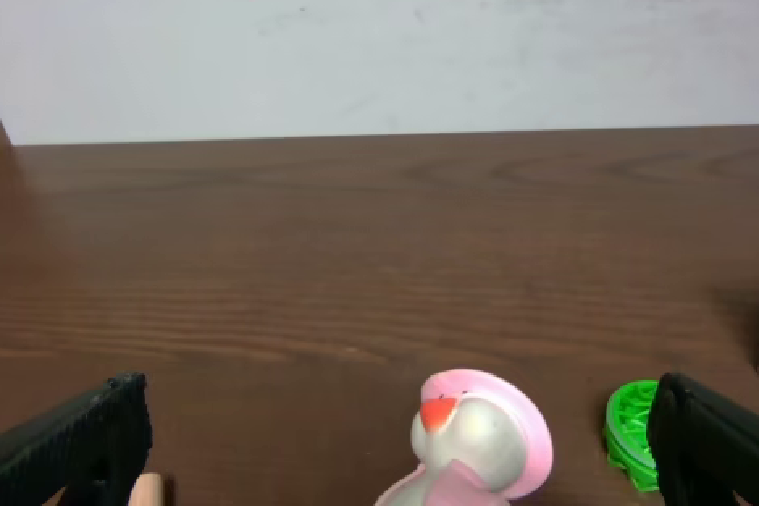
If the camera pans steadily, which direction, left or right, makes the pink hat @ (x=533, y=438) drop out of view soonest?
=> left
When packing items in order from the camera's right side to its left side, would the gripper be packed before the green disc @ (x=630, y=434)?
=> no
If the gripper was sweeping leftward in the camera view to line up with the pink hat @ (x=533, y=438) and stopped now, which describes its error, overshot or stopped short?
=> overshot
